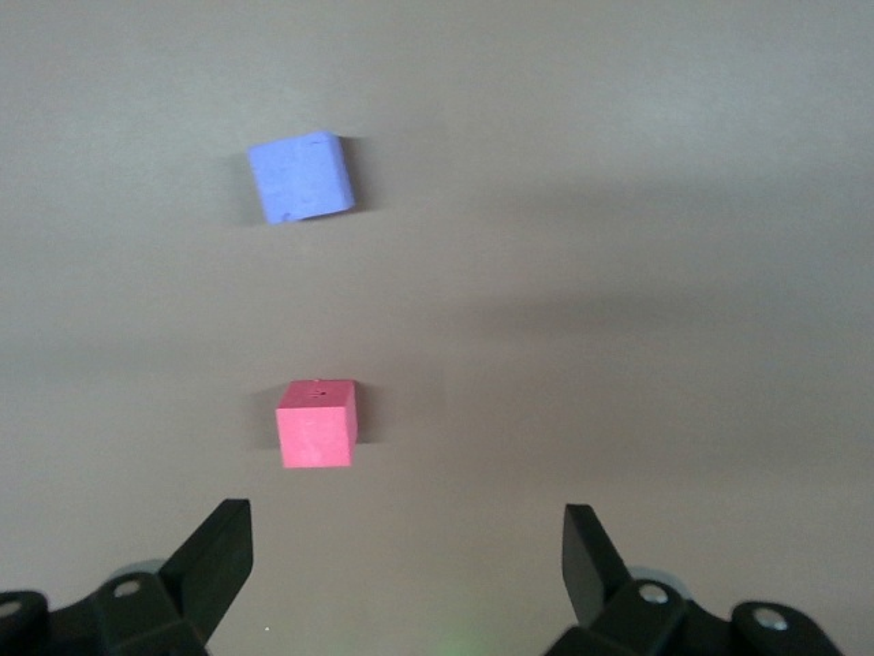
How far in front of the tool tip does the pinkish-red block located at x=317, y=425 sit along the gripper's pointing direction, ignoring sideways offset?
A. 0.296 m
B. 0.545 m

A

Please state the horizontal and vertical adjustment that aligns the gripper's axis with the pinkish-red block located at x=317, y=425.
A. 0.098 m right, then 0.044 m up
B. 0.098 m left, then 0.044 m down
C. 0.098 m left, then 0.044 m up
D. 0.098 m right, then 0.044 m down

B

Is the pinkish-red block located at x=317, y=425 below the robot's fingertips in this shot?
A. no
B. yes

A

